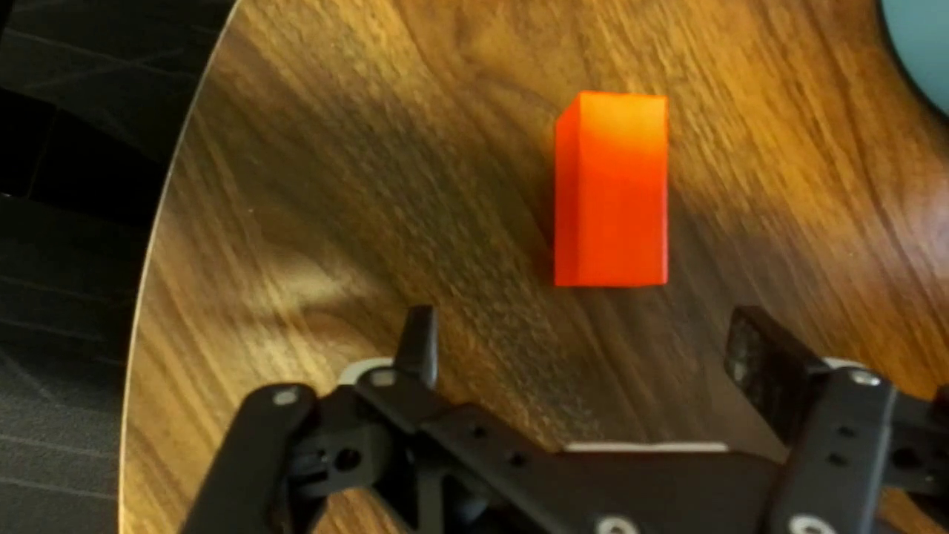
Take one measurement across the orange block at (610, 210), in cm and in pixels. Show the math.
Real size ~ 6.0 cm
Edge pixels: (610, 287), (611, 93)
Apparent size = sqrt((611 - 610)**2 + (287 - 93)**2) = 194 px
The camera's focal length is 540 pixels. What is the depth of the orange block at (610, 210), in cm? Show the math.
Distance from the camera = focal length * real size / apparent size = 540 * 6.0 / 194 = 16.7 cm
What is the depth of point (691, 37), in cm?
20.9
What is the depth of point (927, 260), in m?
0.219
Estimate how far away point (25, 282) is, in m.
1.089
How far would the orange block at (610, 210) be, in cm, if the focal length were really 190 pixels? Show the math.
Distance from the camera = focal length * real size / apparent size = 190 * 6.0 / 194 = 5.9 cm
